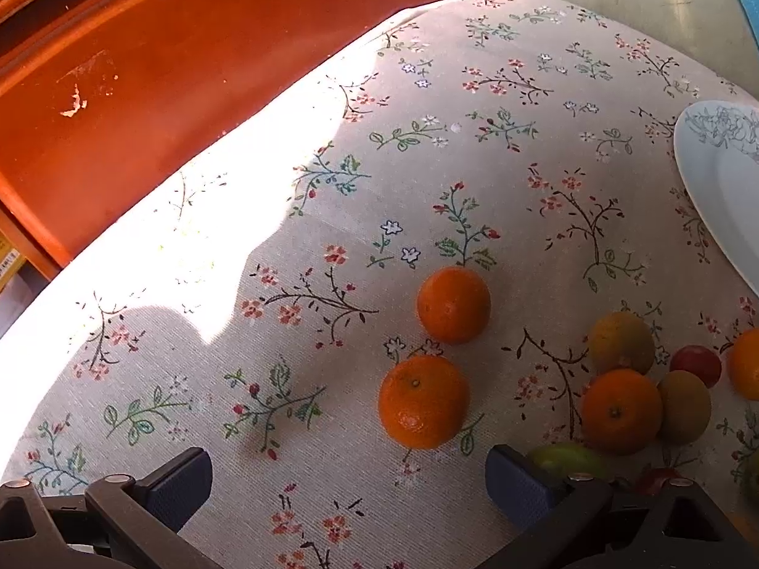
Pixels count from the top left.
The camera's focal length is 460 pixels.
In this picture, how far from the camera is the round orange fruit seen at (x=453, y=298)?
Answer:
168 millimetres
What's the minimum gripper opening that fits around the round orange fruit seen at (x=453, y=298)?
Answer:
29 millimetres
